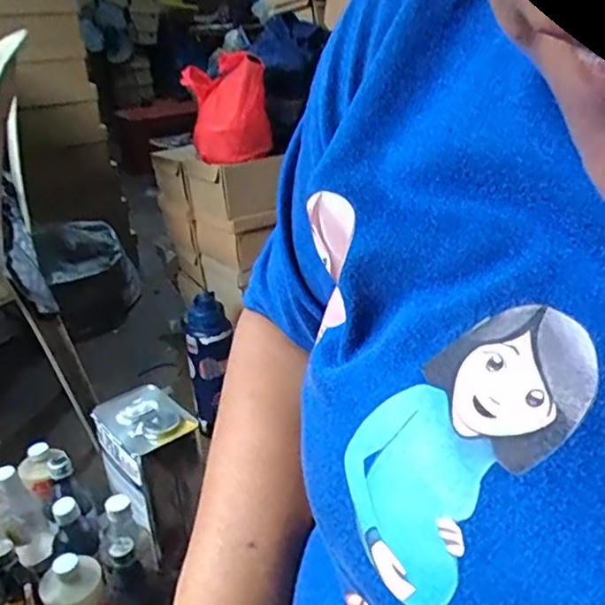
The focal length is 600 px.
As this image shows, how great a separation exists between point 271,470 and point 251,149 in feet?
2.902

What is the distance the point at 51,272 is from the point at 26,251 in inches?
18.55

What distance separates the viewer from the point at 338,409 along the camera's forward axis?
0.637 ft

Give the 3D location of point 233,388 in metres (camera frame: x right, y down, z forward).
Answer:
(-0.040, 0.050, 0.345)

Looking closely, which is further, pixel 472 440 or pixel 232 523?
pixel 232 523

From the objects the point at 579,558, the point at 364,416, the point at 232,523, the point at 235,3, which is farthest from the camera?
the point at 235,3

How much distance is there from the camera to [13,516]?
2.852ft

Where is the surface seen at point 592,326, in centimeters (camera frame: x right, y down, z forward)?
(7.7, 0.6, 15.9)

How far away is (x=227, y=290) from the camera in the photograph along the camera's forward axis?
1.179 metres

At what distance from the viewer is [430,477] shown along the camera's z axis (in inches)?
6.29

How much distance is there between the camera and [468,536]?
0.147 metres

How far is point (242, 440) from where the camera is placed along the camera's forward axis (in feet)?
1.046

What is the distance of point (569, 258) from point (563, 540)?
0.076 metres

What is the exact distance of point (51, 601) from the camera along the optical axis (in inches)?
29.06

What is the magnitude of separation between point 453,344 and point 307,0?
1.269 meters

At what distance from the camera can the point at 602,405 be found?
14.9cm

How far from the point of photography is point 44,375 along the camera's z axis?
1.419 meters

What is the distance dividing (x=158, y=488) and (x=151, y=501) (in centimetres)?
2.0

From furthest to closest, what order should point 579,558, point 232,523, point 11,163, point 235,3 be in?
point 235,3 > point 11,163 > point 232,523 > point 579,558

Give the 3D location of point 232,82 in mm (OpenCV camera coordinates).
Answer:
(-129, -403, 1100)

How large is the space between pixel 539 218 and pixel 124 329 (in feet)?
5.252

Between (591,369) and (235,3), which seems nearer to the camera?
(591,369)

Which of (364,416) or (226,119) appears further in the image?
(226,119)
